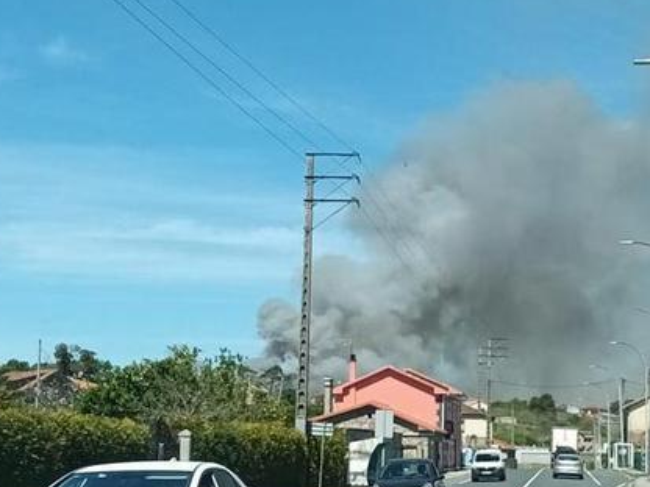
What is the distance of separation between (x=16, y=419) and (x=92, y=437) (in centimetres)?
394

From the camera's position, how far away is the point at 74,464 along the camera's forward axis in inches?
1088

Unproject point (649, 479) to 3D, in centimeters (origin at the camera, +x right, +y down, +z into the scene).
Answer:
(1919, 1407, 7614)

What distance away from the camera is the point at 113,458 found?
29.9 m

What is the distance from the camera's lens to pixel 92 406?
66924 millimetres

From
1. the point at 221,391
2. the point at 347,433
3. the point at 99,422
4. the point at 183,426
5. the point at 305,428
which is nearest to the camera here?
the point at 99,422

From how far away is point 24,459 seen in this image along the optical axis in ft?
82.2

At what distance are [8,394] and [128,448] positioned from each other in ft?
59.7

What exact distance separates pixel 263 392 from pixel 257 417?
383 inches

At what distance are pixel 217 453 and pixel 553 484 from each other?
30420 millimetres

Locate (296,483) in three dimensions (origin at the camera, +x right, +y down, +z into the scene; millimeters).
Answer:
(-1019, 8796, 48528)

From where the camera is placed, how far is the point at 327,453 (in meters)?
54.1

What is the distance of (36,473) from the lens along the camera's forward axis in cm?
2556

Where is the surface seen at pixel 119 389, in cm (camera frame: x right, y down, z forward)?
(-1020, 729, 6700)

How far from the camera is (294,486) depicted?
159 feet

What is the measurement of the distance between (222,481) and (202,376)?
151ft

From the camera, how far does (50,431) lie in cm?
2632

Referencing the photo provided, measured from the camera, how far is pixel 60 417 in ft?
89.1

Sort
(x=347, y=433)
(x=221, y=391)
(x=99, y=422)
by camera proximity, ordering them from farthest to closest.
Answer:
(x=347, y=433), (x=221, y=391), (x=99, y=422)

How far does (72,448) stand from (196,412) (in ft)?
97.4

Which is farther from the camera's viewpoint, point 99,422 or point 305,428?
point 305,428

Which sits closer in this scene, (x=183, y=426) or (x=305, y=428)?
(x=183, y=426)
